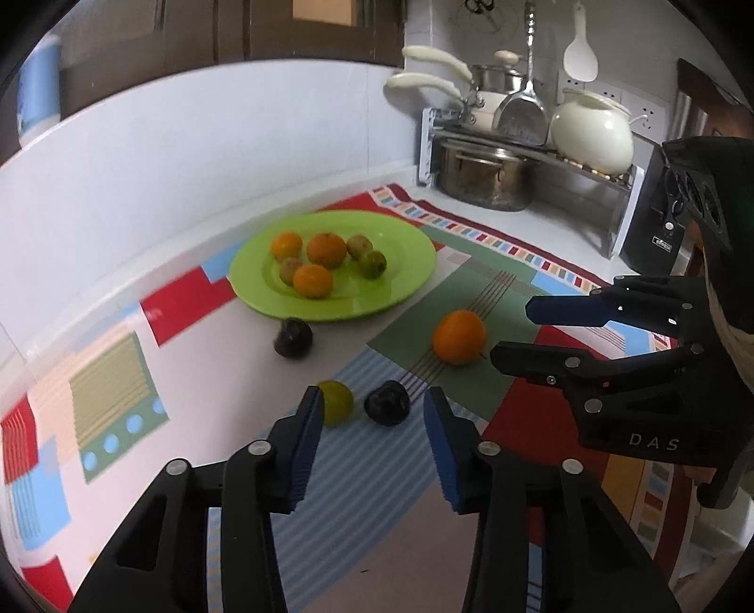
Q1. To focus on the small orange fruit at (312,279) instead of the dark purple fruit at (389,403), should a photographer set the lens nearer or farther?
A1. farther

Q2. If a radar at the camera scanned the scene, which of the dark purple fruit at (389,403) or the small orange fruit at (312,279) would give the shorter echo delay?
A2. the dark purple fruit

